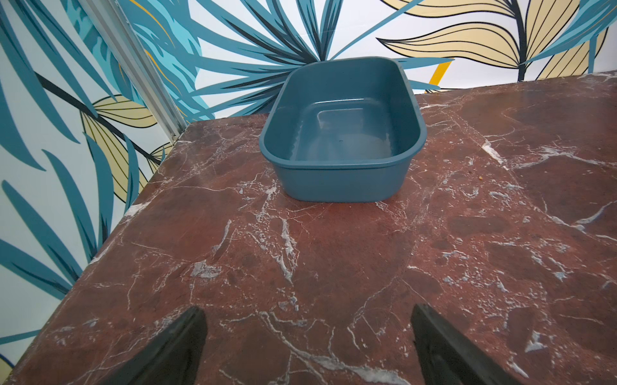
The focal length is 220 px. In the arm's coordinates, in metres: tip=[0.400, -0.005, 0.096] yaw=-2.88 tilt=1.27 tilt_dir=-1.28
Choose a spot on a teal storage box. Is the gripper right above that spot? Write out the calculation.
Teal storage box: at (344, 135)
Going straight down, the gripper lands at: (320, 357)
Offset right in the image ≈ 0.048 m
Offset up in the image ≈ 0.258 m
Image right, in the arm's axes = (cos(yaw), sin(yaw)) = (cos(-2.88), sin(-2.88)) = (-0.966, -0.259)
Image up, in the arm's axes = (-sin(yaw), cos(yaw)) = (0.259, -0.966)
Move = offset right × image right + offset up × image up = 0.048 × (-0.966, -0.259) + 0.258 × (0.259, -0.966) = (0.020, -0.262) m
Goal = tip + move = (0.400, -0.005) + (0.020, -0.262) = (0.420, -0.267) m
Distance to move = √(0.020² + (-0.262)²) = 0.263 m
Lined up (within 0.02 m)? 0.263 ≥ 0.02, so no
